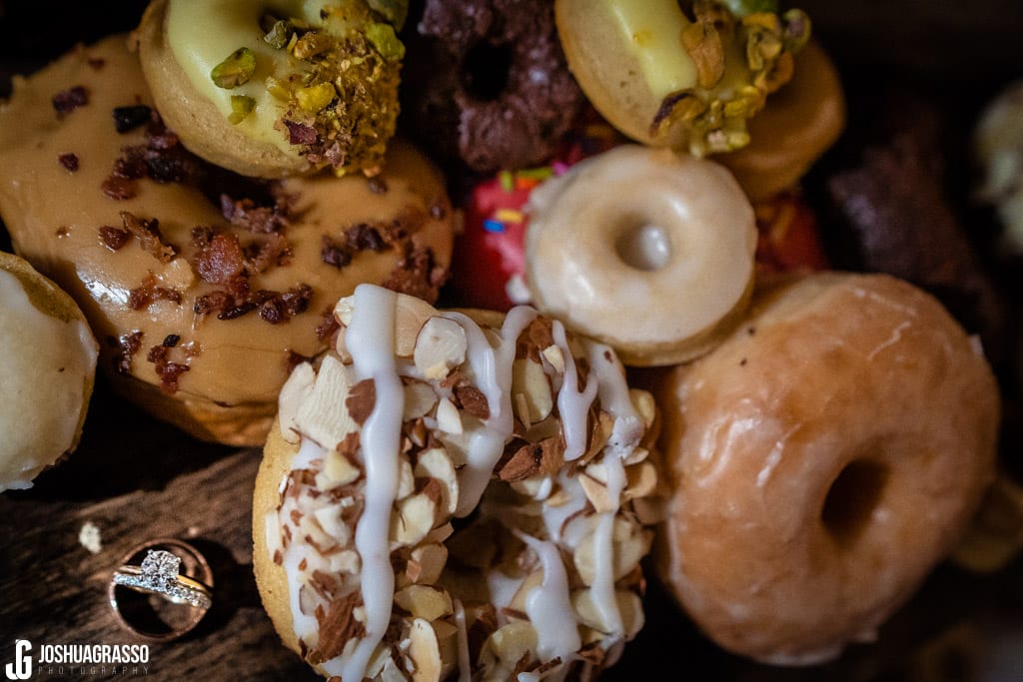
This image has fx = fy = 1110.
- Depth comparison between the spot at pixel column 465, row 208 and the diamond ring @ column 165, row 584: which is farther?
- The spot at pixel column 465, row 208, it's more distant.
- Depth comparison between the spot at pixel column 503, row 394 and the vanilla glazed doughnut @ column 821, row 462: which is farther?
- The vanilla glazed doughnut @ column 821, row 462, it's more distant.
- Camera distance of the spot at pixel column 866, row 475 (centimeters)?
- That's 24.3 centimeters.
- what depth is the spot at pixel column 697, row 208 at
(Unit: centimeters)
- 21.4 centimeters from the camera.
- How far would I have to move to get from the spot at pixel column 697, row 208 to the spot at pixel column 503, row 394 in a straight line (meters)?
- Around 0.057 meters.
